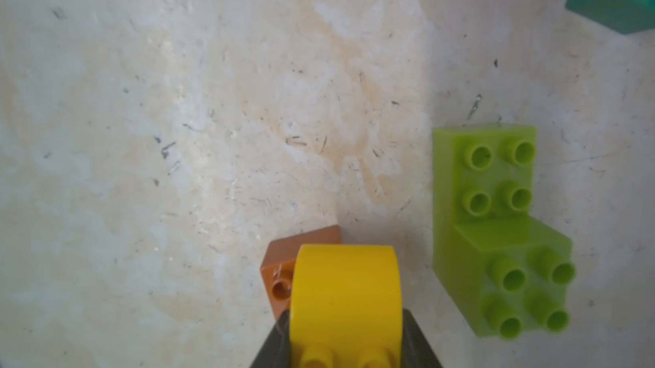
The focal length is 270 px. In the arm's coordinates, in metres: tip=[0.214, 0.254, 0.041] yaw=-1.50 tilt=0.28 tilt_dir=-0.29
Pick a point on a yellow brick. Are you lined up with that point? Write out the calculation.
Yellow brick: pixel (346, 290)
Spot straight below the gripper: (350, 316)
Offset right in the picture ~ -0.003 m
Offset up in the picture ~ 0.022 m
Picture right, in the arm's axes = (cos(yaw), sin(yaw)) = (cos(-1.50), sin(-1.50)) = (0.071, -0.997)
Picture up, in the arm's axes = (-sin(yaw), cos(yaw)) = (0.997, 0.071)
Move = offset right * picture right + offset up * picture up = -0.003 * (0.071, -0.997) + 0.022 * (0.997, 0.071) = (0.022, 0.005) m
New position = tip + move = (0.214, 0.254) + (0.022, 0.005) = (0.236, 0.259) m
Distance to move = sqrt(0.022**2 + 0.005**2) = 0.023 m
Lined up (within 0.02 m)? 0.023 >= 0.02, so no
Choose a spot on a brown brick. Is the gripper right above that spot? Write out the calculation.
Brown brick: pixel (281, 268)
Spot straight below the gripper: (350, 316)
Offset right in the picture ~ -0.025 m
Offset up in the picture ~ 0.013 m
Picture right, in the arm's axes = (cos(yaw), sin(yaw)) = (cos(-1.50), sin(-1.50)) = (0.071, -0.997)
Picture up, in the arm's axes = (-sin(yaw), cos(yaw)) = (0.997, 0.071)
Move = offset right * picture right + offset up * picture up = -0.025 * (0.071, -0.997) + 0.013 * (0.997, 0.071) = (0.011, 0.026) m
New position = tip + move = (0.214, 0.254) + (0.011, 0.026) = (0.225, 0.280) m
Distance to move = sqrt(0.011**2 + 0.026**2) = 0.028 m
Lined up (within 0.02 m)? 0.028 >= 0.02, so no
